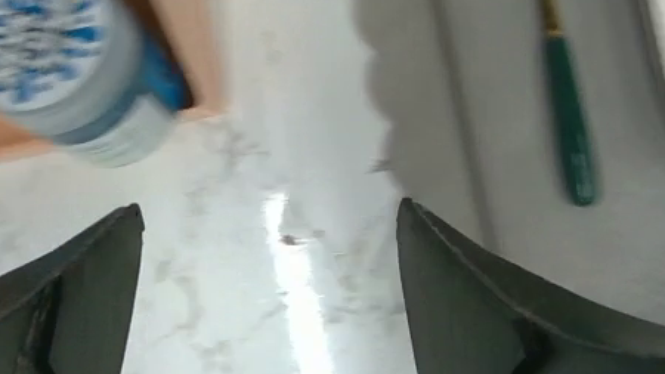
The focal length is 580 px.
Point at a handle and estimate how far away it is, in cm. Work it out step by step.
Position in the image: (572, 141)
Endpoints: (556, 33), (583, 204)
Apparent span = √((583 − 556)² + (204 − 33)²) = 173 px
Actual span ≈ 8.3 cm
Distance from the camera = focal length × actual span ÷ apparent span = 580 × 8.3 ÷ 173 = 27.8 cm
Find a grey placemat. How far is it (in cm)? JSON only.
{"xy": [652, 252], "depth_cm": 27.4}
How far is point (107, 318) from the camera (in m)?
0.119
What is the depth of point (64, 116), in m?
0.213
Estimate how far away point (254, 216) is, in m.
0.311
